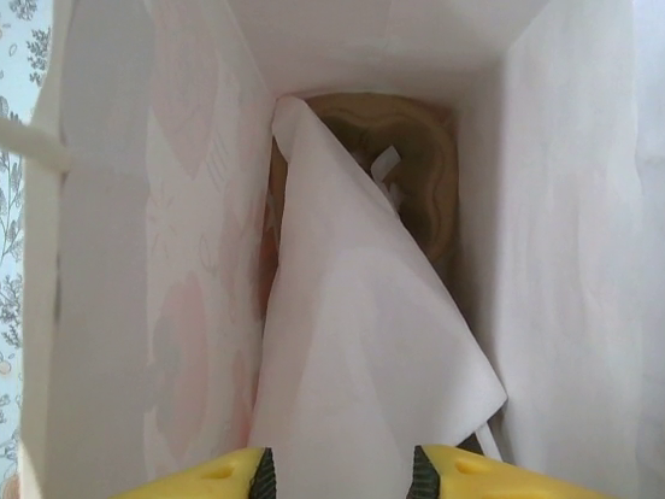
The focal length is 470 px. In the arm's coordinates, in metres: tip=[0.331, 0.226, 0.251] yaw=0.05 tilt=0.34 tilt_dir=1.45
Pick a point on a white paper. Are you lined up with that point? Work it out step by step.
White paper: pixel (375, 368)
Spot straight below the gripper: (327, 350)
Gap right in the picture ≈ 0.020 m
Gap up in the picture ≈ -0.009 m
Picture right, in the arm's axes = (cos(yaw), sin(yaw)) = (cos(0.05), sin(0.05)) = (0.999, 0.050)
Picture up, in the arm's axes = (-sin(yaw), cos(yaw)) = (-0.050, 0.999)
Move = gap right * picture right + gap up * picture up = 0.020 * (0.999, 0.050) + (-0.009) * (-0.050, 0.999) = (0.020, -0.008) m
Target = tip + move = (0.331, 0.226) + (0.020, -0.008) = (0.351, 0.218) m
Distance to move = sqrt(0.020^2 + (-0.008)^2) = 0.022 m
Lined up (within 0.02 m)? 0.022 >= 0.02, so no
